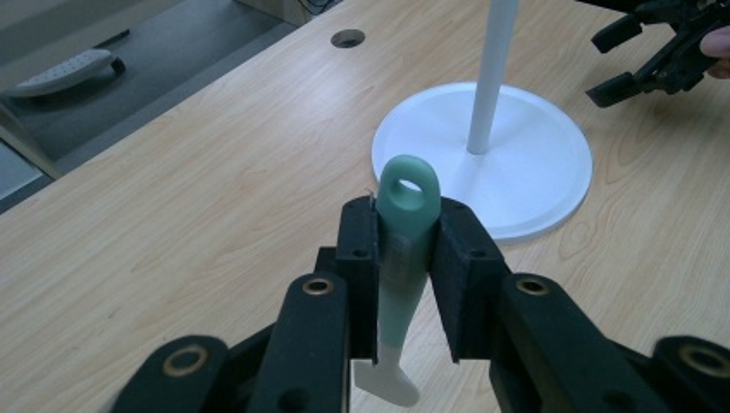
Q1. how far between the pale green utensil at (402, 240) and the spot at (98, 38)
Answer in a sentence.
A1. The segment joining the pale green utensil at (402, 240) and the spot at (98, 38) has a length of 57.3 in.

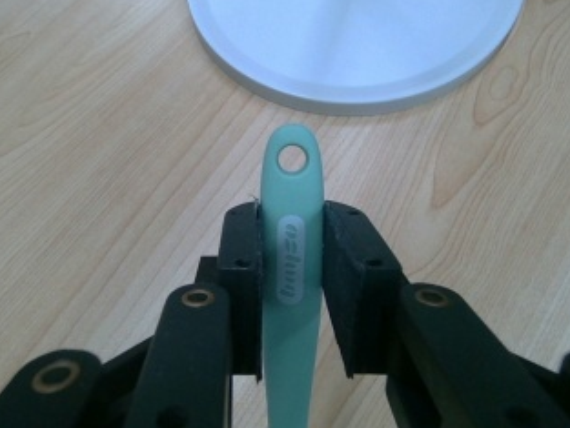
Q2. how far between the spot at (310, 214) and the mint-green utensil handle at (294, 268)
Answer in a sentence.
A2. The segment joining the spot at (310, 214) and the mint-green utensil handle at (294, 268) has a length of 0.6 in.

